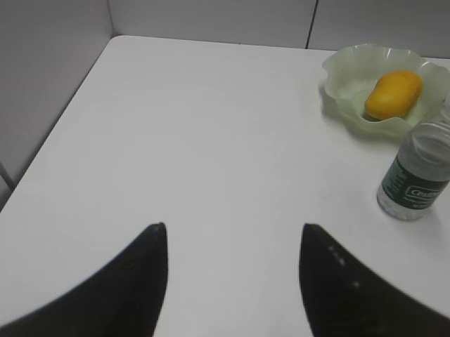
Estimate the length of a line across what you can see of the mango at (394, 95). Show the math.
Actual size ≈ 6.4 cm
Endpoints: (376, 84), (412, 107)
Apparent size = √((412 − 376)² + (107 − 84)²) = 43 px
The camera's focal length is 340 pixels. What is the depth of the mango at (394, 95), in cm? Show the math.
Depth = focal length × actual size / apparent size = 340 × 6.4 / 43 = 50.6 cm
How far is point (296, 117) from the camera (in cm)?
55.2
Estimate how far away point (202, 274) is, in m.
0.368
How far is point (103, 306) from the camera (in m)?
0.071
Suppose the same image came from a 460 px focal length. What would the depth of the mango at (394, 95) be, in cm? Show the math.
Depth = focal length × actual size / apparent size = 460 × 6.4 / 43 = 68.5 cm
